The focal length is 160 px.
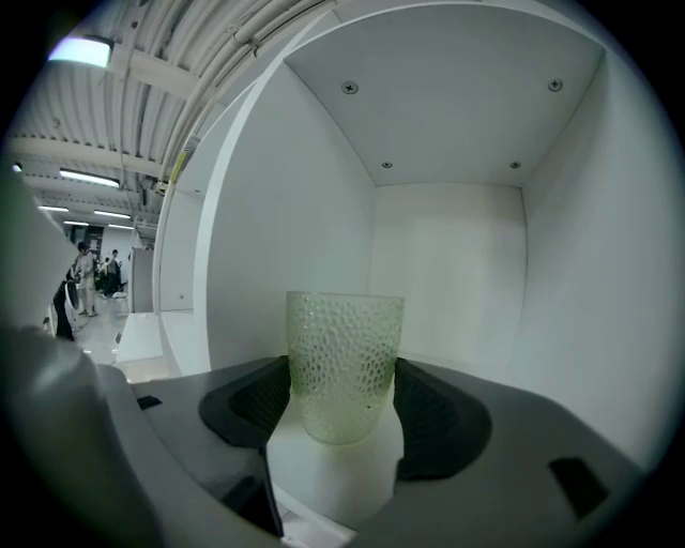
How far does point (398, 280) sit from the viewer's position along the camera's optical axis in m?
0.255

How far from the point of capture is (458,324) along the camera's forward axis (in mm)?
209

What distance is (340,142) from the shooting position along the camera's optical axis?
0.159 meters

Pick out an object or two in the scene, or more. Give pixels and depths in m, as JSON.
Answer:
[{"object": "cup", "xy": [345, 341], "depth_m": 0.075}, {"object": "shelf", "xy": [448, 257], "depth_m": 0.225}]

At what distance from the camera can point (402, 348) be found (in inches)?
9.47

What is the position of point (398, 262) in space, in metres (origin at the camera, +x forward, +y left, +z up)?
(0.258, -0.091, 0.022)

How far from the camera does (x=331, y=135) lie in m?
0.143

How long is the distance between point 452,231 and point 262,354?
11.54 inches

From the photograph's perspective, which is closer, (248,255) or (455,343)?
(248,255)

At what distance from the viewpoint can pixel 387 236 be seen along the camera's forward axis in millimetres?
270

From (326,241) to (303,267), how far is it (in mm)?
43

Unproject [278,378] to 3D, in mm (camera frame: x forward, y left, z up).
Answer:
(75, 34, -55)

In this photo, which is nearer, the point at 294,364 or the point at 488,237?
the point at 294,364

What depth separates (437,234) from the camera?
0.235 meters

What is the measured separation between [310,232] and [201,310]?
0.105 metres

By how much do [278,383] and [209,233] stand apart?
3.45 inches

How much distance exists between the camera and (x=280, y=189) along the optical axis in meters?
0.106

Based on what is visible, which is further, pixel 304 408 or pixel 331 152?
pixel 331 152
